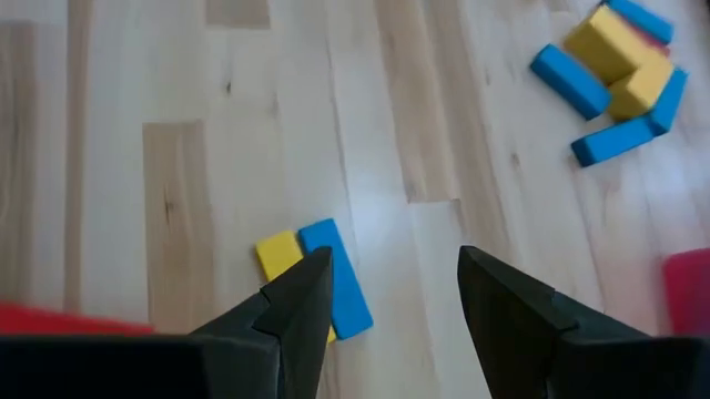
Operator: Check the length of the blue block @ 556,67. (Unit: centimeters) Digits only.
Robot: 7.7
Operator: Check the length of the grainy-faced yellow block @ 637,90. (Unit: centimeters) Digits only.
Robot: 7.0
Operator: the blue block @ 556,67 how wide
(Unit: centimeters) Digits only.
Robot: 3.1
Operator: Quick one: is the grainy-faced yellow block @ 637,90 under 1 centimetre wide? Reply YES or NO.
Robot: NO
Operator: Need depth of the grainy-faced yellow block @ 637,90 from the camera. (Unit: centimeters) Digits only.
Robot: 30.9
Operator: Please report the distance between the lens and the blue block @ 556,67. (Unit: centimeters) Digits only.
Robot: 31.4
